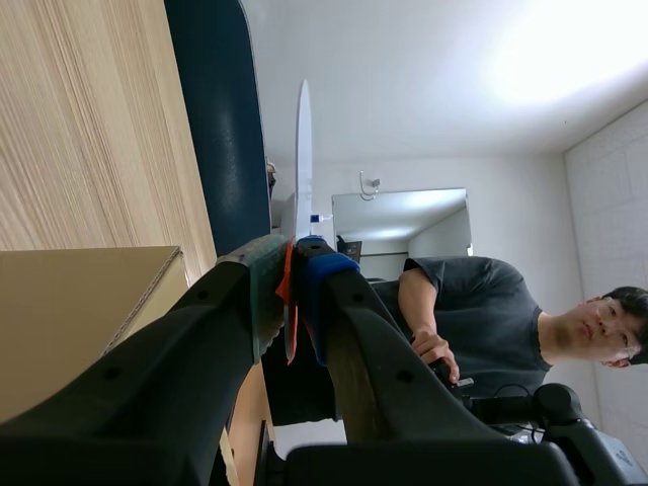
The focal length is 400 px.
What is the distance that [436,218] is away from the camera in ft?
10.586

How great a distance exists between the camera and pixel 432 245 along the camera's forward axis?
335.7cm

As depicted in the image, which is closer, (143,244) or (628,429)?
(143,244)

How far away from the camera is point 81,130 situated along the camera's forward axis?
0.275 metres

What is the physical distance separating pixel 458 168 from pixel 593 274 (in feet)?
3.671

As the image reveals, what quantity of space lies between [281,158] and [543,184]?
1.840 metres

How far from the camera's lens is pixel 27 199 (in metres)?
0.223

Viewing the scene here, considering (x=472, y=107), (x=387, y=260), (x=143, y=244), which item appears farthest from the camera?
(x=387, y=260)

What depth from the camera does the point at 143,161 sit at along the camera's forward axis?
0.365 metres

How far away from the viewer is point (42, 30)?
0.793 feet

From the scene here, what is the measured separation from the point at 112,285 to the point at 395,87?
192.0 cm

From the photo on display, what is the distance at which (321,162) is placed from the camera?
2845 mm

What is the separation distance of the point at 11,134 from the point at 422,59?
1.703m

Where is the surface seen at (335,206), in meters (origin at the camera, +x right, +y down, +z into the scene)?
(0.041, -0.263, 3.007)

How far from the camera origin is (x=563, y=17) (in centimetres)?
142.5

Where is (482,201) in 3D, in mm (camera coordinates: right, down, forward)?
(1073, -274, 2786)

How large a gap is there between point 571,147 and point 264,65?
219.0 cm

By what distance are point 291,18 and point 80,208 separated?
133.2 cm

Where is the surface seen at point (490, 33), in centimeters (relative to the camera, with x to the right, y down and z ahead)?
(61.5, -79.4, 150.2)

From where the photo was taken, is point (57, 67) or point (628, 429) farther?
point (628, 429)

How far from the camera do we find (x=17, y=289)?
14.8cm

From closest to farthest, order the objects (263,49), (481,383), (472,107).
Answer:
(481,383)
(263,49)
(472,107)

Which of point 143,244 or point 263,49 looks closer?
point 143,244
